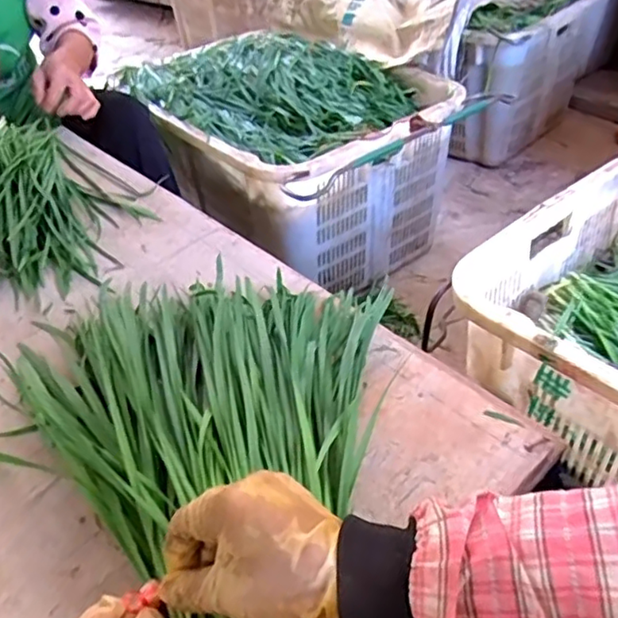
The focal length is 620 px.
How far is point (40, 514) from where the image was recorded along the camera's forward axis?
0.495m

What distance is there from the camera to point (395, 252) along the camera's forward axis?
1.247 meters

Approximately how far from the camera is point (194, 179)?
119.3 centimetres

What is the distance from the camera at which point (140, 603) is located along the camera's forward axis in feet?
1.170

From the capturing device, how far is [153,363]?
50.9 cm

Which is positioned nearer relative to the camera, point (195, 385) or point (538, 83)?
point (195, 385)

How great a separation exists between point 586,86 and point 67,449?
5.620ft

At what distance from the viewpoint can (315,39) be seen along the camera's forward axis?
1375mm

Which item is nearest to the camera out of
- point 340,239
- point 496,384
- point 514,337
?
point 514,337

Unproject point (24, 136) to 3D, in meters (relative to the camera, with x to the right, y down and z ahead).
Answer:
(-0.425, -0.258, 0.919)

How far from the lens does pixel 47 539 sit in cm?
47.8

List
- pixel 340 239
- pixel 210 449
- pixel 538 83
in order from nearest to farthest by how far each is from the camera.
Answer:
1. pixel 210 449
2. pixel 340 239
3. pixel 538 83

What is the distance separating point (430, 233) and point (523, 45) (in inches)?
17.85

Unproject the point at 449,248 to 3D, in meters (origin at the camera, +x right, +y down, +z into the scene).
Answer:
(0.304, -0.132, 1.335)

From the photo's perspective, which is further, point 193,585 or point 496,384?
point 496,384

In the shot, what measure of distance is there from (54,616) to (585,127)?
5.373ft

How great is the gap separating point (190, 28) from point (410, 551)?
2.167 metres

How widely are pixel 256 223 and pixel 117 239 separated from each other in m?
0.379

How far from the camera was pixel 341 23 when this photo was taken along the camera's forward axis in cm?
129.3

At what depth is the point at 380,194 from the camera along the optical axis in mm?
1105

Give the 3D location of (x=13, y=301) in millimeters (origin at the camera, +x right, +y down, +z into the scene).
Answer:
(-332, -8, 691)

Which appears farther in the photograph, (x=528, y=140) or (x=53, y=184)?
(x=528, y=140)

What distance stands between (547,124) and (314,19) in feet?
2.195
